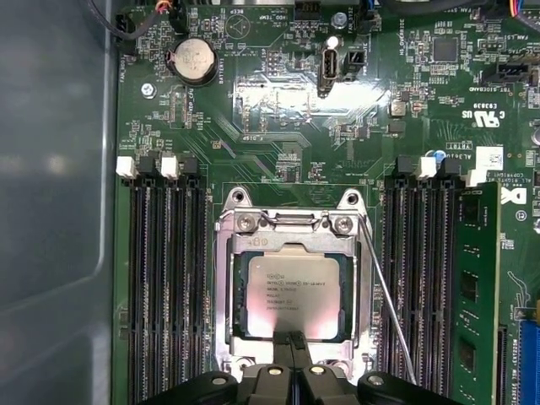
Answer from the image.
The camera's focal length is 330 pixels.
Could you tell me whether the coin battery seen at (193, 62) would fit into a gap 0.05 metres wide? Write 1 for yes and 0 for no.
1
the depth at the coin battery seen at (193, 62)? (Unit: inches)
The coin battery seen at (193, 62) has a depth from the camera of 6.3 inches.
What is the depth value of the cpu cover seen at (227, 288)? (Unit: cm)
Seen from the camera, the cpu cover seen at (227, 288) lies at a depth of 16.3 centimetres.
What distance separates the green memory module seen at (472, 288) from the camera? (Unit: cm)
The green memory module seen at (472, 288) sits 14.3 centimetres from the camera.
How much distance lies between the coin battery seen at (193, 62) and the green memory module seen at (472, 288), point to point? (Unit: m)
From the coin battery seen at (193, 62) to the green memory module seen at (472, 288) it is 0.163 metres.
